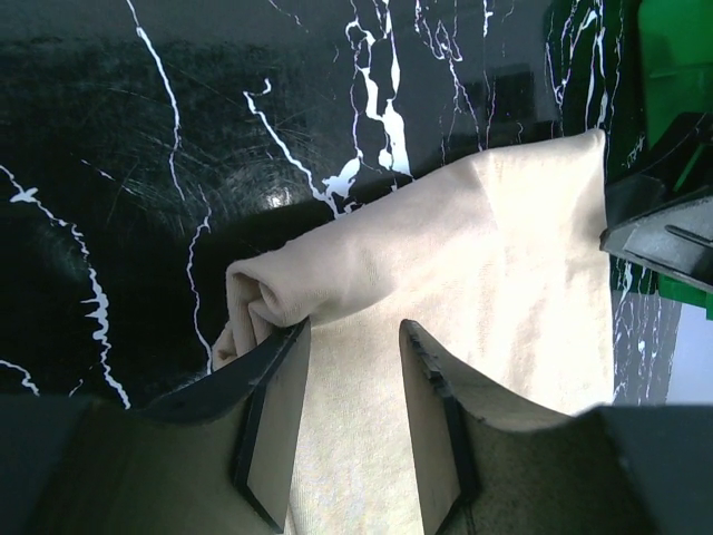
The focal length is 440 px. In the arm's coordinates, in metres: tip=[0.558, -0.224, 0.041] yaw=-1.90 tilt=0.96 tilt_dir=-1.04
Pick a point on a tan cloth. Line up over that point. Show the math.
Tan cloth: pixel (481, 251)
Going straight down, the gripper lands at: (338, 322)
Offset right in the image ≈ 0.077 m
Offset up in the image ≈ 0.020 m
Image right, in the arm's axes = (cos(yaw), sin(yaw)) = (cos(-1.90), sin(-1.90)) = (-0.323, -0.946)
Image up, in the arm's axes = (-sin(yaw), cos(yaw)) = (0.946, -0.323)
Move = offset right × image right + offset up × image up = 0.077 × (-0.323, -0.946) + 0.020 × (0.946, -0.323) = (-0.006, -0.079) m
Target = tip + move = (0.558, -0.224) + (-0.006, -0.079) = (0.552, -0.303) m
Length of the move = √((-0.006)² + (-0.079)²) = 0.079 m
Lined up to begin with (within 0.02 m)? 0.079 ≥ 0.02, so no
